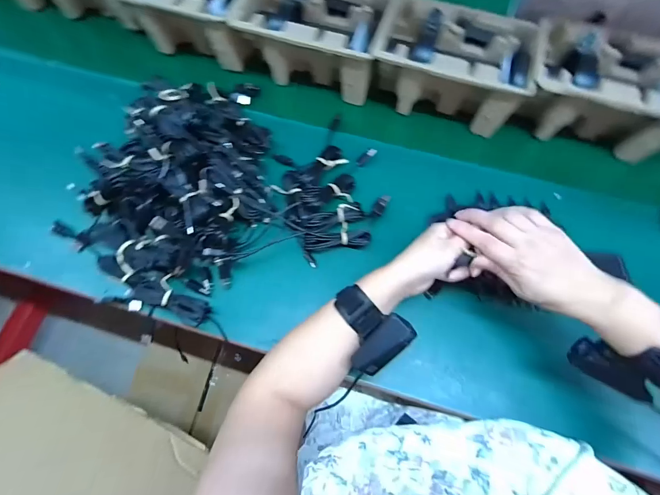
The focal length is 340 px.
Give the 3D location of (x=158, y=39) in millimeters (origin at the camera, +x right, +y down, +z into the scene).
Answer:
(-305, -370, 588)

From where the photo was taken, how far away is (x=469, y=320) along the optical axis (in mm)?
436

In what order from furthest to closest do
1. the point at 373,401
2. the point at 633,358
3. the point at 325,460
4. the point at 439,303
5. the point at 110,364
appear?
the point at 110,364 > the point at 373,401 > the point at 439,303 > the point at 633,358 > the point at 325,460

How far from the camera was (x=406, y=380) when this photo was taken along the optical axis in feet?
1.35

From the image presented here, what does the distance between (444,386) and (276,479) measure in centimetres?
21.3

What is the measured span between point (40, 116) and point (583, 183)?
3.253ft

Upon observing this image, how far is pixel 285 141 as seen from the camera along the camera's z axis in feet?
1.85

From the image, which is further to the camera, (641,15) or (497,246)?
(641,15)

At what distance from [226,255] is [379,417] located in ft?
0.97

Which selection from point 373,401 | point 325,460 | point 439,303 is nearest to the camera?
point 325,460

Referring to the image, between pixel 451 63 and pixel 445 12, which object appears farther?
pixel 445 12

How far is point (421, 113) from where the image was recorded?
0.59 metres

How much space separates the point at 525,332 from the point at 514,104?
12.32 inches

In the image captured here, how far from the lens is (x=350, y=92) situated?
21.28 inches

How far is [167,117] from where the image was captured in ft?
1.45

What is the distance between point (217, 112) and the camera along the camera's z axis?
501 millimetres

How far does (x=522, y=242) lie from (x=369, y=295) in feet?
0.54

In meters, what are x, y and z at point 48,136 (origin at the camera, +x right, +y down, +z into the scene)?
(-0.534, -0.212, 0.639)

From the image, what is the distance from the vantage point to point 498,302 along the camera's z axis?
0.44 meters

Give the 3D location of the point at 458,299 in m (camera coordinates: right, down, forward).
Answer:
(0.168, 0.067, 0.438)

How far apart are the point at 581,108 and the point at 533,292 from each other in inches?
12.57

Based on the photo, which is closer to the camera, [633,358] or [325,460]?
[325,460]

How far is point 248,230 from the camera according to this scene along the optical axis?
1.567 ft
